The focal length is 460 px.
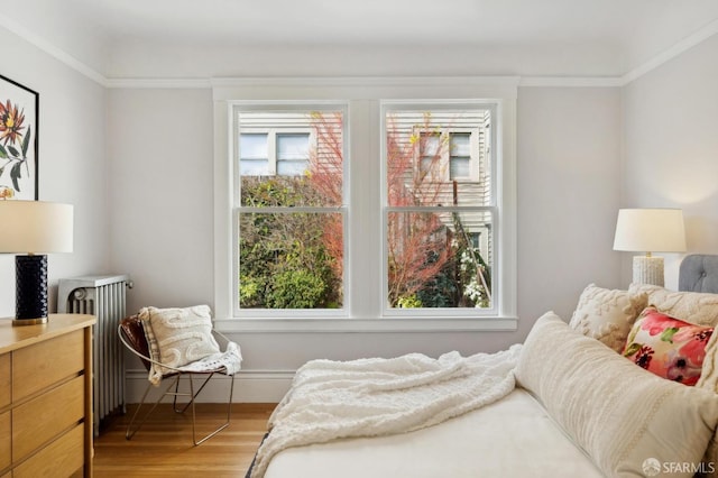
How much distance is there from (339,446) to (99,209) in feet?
9.06

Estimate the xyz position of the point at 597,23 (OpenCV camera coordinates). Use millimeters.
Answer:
(1661, -1505, 3227)

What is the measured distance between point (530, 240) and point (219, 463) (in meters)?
2.62

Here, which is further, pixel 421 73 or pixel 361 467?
pixel 421 73

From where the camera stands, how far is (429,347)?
140 inches

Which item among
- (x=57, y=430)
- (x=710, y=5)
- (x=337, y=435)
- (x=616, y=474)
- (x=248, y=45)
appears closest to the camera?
(x=616, y=474)

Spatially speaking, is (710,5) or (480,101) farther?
(480,101)

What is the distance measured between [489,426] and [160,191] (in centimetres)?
291

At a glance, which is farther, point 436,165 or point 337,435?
point 436,165

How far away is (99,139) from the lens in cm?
344

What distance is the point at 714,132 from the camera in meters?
2.63

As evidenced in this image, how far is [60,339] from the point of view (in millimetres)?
2146

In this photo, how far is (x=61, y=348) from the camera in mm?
2154

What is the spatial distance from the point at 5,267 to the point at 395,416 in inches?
88.2

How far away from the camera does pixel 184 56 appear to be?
3531 mm

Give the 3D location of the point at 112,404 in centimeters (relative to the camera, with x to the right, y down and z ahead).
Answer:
(-171, 115, 321)

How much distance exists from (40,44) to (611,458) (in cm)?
353

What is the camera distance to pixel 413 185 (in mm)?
3625

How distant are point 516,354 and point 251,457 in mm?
1620

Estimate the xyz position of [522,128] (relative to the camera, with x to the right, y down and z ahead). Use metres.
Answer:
(1.25, -0.85, 3.56)

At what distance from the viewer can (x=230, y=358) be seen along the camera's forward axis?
3.09m

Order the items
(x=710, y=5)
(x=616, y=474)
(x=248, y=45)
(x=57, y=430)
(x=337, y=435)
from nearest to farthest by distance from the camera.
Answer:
(x=616, y=474) → (x=337, y=435) → (x=57, y=430) → (x=710, y=5) → (x=248, y=45)

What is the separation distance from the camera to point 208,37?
3406 mm
